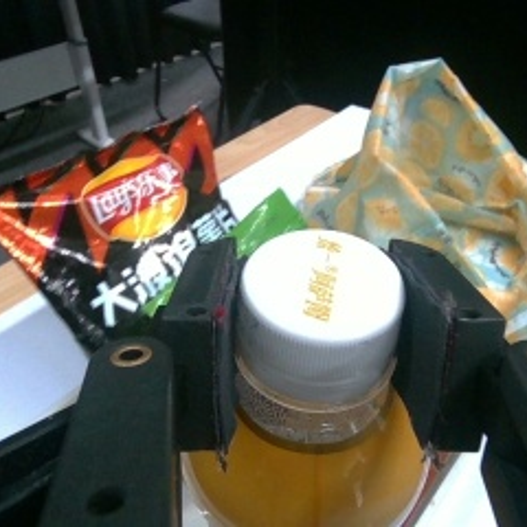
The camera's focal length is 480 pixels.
Which side edge of the image, left or right, would the red chips bag near (x=102, y=222) reach first if pushed sideways along the shortest route out?
=> left
To slide the red chips bag near (x=102, y=222) to the horizontal centre of the photo, which way should it move, right or left?
=> right
